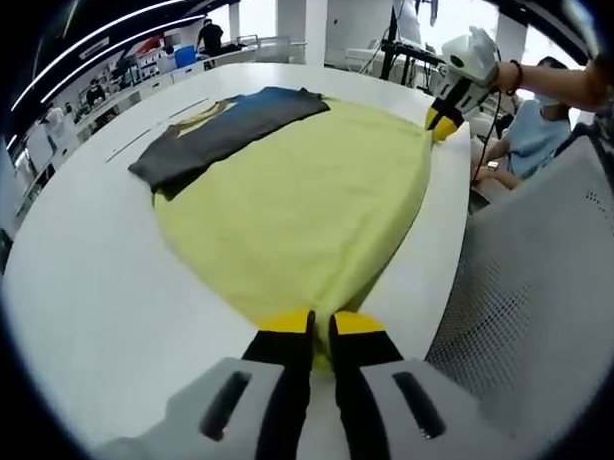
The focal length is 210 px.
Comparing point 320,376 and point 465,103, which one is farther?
point 465,103

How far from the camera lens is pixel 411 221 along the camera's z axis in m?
0.173

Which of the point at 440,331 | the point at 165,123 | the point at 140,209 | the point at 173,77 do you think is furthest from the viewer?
the point at 173,77

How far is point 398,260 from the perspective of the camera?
0.497 feet

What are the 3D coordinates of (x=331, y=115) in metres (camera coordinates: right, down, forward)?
(0.038, -0.183, 0.300)

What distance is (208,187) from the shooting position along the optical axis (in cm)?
19.6

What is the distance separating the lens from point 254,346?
3.06 inches

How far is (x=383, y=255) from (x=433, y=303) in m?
0.055

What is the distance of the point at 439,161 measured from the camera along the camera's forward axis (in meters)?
0.235

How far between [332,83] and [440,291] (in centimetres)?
53.0

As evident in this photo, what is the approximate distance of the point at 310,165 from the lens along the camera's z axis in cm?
21.7

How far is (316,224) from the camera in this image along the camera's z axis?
0.169m

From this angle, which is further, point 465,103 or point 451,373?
point 465,103

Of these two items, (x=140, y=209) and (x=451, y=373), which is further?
(x=140, y=209)

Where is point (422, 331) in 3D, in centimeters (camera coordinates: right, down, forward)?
(7.8, 7.1, 11.7)

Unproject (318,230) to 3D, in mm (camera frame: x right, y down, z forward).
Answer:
(9, 0, 165)

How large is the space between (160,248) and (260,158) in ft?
0.472

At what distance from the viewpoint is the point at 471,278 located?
134 millimetres

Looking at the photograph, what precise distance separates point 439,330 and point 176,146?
1.230 ft

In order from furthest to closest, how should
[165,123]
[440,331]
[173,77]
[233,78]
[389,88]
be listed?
[173,77], [233,78], [389,88], [165,123], [440,331]

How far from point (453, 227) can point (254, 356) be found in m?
0.198

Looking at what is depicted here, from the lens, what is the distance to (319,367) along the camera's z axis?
0.108 metres

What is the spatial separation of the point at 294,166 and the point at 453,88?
0.283 metres
